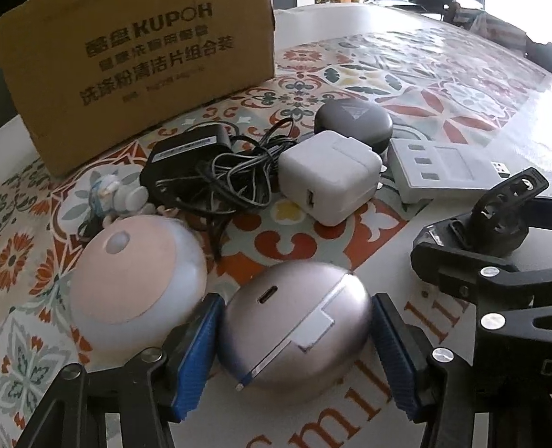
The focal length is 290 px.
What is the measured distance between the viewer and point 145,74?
193 millimetres

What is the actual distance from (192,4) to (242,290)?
211 millimetres

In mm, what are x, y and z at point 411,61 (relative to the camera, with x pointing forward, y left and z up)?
(328, -183, 226)

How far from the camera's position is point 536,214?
0.376 feet

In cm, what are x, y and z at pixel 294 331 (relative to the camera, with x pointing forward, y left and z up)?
(9.2, -0.6, -3.5)

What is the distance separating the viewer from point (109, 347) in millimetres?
97

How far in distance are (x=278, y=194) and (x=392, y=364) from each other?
0.380 ft

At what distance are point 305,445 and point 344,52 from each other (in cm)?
41.7

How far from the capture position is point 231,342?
0.306 ft

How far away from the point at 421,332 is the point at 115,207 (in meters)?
0.159

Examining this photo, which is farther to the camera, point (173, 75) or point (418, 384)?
point (173, 75)

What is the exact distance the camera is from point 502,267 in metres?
0.079

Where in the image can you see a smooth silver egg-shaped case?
(294, 329)

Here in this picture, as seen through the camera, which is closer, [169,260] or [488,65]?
[169,260]

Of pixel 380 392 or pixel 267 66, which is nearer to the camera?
pixel 380 392

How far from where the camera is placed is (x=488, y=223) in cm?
10.7

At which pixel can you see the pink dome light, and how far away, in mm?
(138, 276), 106 mm

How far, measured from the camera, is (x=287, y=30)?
433 millimetres

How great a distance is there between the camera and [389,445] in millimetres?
85
